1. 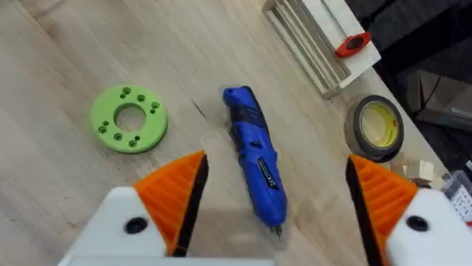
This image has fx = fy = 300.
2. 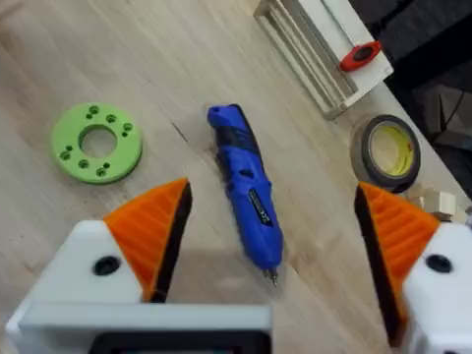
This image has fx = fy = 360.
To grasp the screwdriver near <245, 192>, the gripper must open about 5 centimetres.
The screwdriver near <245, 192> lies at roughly 41 centimetres from the camera.
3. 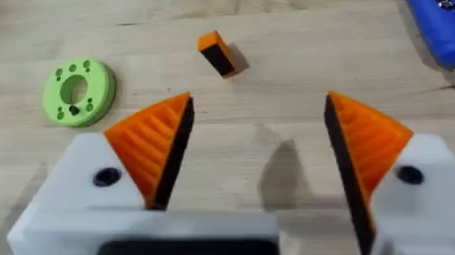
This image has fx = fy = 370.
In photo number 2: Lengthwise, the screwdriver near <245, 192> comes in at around 23 centimetres.
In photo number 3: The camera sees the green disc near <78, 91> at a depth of 46 centimetres.
